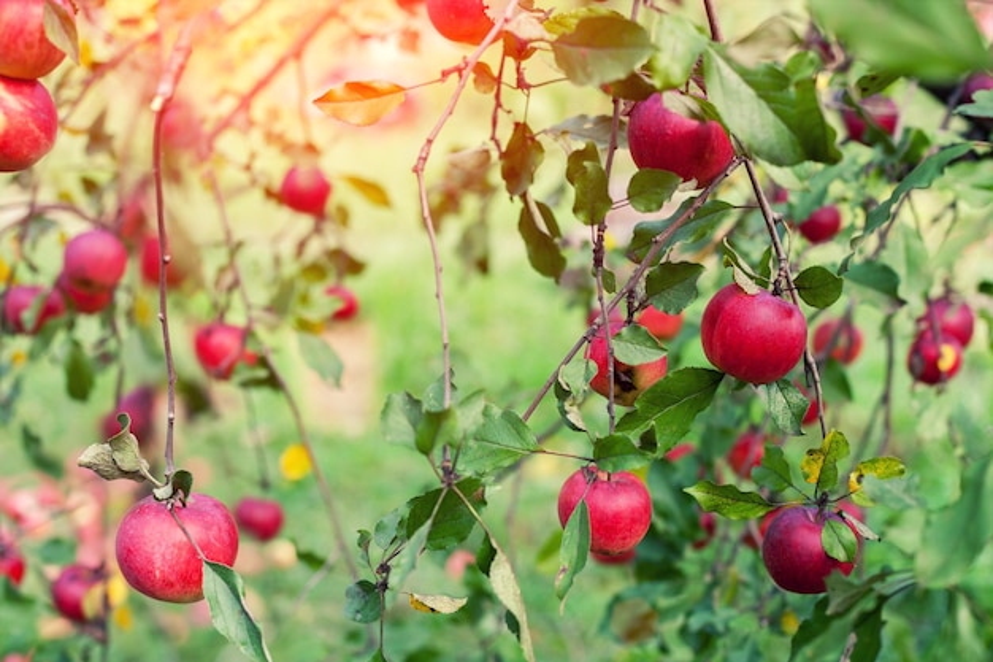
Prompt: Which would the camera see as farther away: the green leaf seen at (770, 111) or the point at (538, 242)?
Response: The point at (538, 242)

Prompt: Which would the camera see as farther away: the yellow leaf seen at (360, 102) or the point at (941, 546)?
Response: The yellow leaf seen at (360, 102)

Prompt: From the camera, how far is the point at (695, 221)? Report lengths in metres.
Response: 1.08 meters

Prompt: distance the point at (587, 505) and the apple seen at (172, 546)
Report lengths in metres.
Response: 0.25 meters

